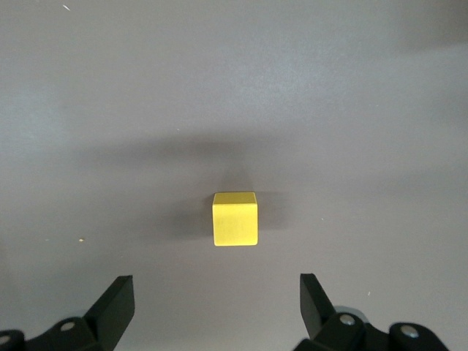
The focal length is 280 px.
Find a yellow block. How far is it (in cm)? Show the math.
Pixel: (235, 219)
Endpoints: (235, 191), (235, 246)
Apparent size = 246 - 191 = 55 px
Physical size ≈ 6.4 cm
Depth = focal length * physical size / apparent size = 280 * 6.4 / 55 = 32.6 cm
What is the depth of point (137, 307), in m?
0.387
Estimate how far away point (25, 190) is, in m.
0.351
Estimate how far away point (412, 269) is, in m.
0.369
